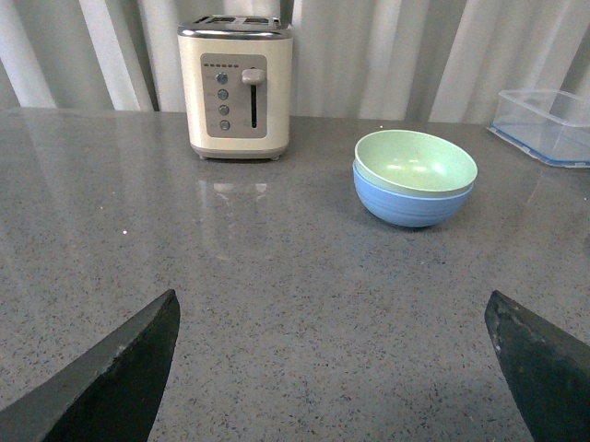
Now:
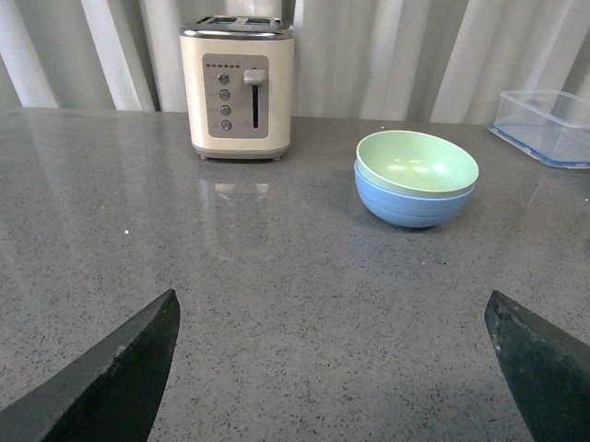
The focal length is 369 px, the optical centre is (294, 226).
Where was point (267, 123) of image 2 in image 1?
[266, 123]
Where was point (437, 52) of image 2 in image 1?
[436, 52]
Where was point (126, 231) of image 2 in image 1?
[125, 231]
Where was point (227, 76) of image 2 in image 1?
[225, 76]
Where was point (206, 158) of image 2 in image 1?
[204, 158]
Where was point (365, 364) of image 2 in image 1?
[364, 364]
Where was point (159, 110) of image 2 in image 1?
[157, 110]
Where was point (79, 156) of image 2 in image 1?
[78, 156]
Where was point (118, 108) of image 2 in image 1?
[117, 108]
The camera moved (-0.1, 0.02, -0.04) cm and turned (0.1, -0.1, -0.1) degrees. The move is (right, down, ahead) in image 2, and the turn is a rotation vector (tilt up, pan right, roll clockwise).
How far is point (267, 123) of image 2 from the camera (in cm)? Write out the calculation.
Match in image 1: (266, 123)
Lens distortion: small
Corrected for the turn = (266, 123) rotated by (-0.1, 0.1, 0.1) degrees = (267, 124)
Disparity in y = 124 - 123 = 1 px, too small to triangulate
Estimated depth ≈ 52.1 cm
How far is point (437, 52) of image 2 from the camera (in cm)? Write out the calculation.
Match in image 1: (436, 52)
Lens distortion: small
Corrected for the turn = (436, 52) rotated by (-0.1, 0.1, 0.1) degrees = (437, 53)
Disparity in y = 53 - 52 = 1 px, too small to triangulate
Estimated depth ≈ 73.3 cm
